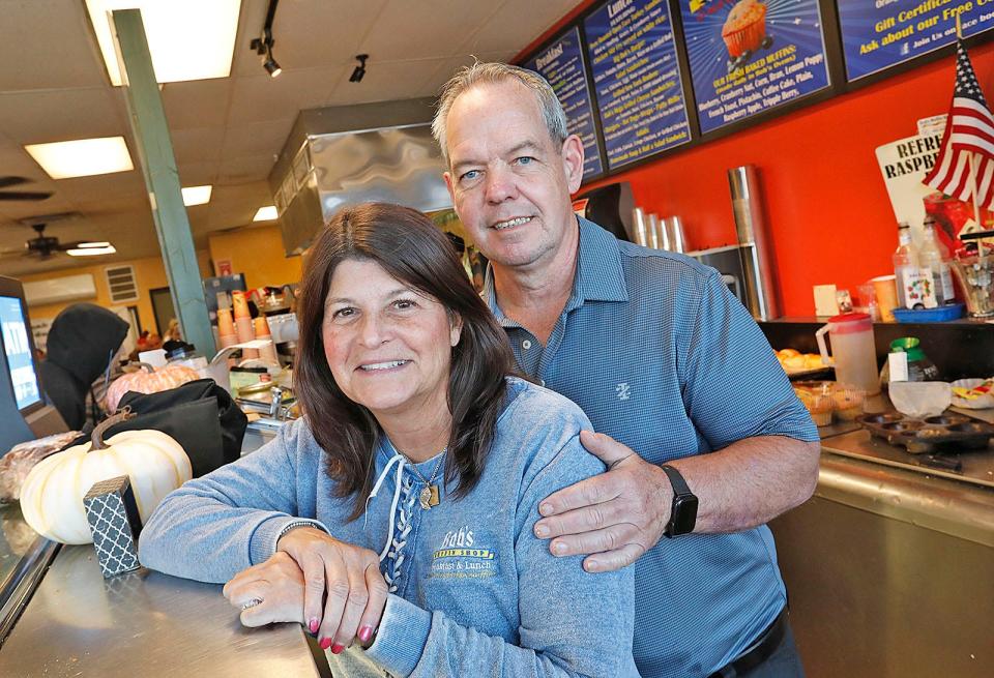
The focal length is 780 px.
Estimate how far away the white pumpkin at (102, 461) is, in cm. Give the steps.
Edge pixels: (33, 531), (176, 440)
True size ≈ 26.7 cm
Size in the image = √((176 − 33)² + (531 − 440)²) = 169 px
Depth = focal length × true size / size in the image = 780 × 26.7 / 169 = 123.2 cm
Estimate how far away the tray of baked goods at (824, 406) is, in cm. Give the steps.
Edge pixels: (800, 399), (864, 397)
True size ≈ 20.2 cm
Size in the image = √((864 − 800)² + (399 − 397)²) = 64 px
Depth = focal length × true size / size in the image = 780 × 20.2 / 64 = 246.2 cm
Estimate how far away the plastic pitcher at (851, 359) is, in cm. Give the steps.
Edge pixels: (861, 312), (861, 395)
True size ≈ 28.0 cm
Size in the image = 395 − 312 = 83 px
Depth = focal length × true size / size in the image = 780 × 28.0 / 83 = 263.1 cm
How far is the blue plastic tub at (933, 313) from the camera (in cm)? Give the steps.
Edge pixels: (893, 316), (964, 311)
True size ≈ 22.1 cm
Size in the image = √((964 − 893)² + (316 − 311)²) = 71 px
Depth = focal length × true size / size in the image = 780 × 22.1 / 71 = 242.8 cm
